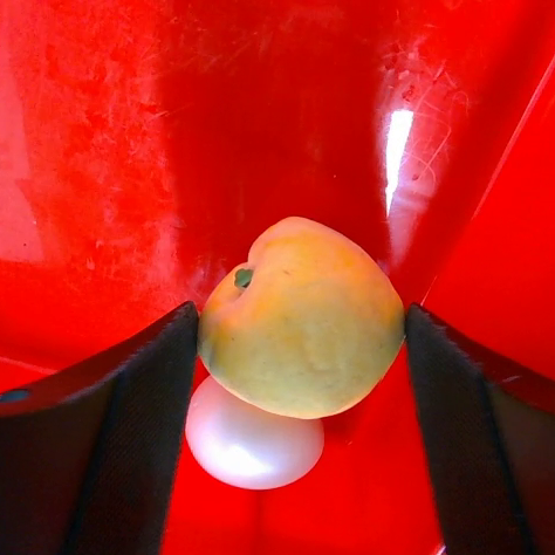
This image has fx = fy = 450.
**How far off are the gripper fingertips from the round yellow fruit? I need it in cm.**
2.0 centimetres

